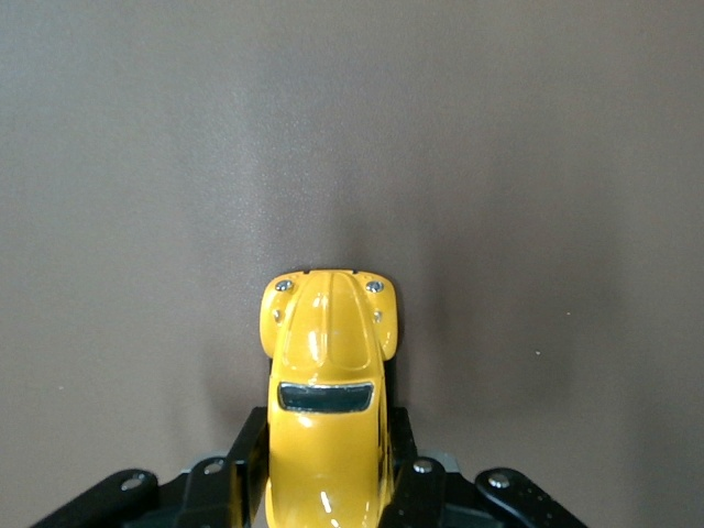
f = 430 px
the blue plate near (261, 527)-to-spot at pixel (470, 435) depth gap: Blue plate not found
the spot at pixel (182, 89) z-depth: 16 centimeters
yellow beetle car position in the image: (327, 380)
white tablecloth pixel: Not in view
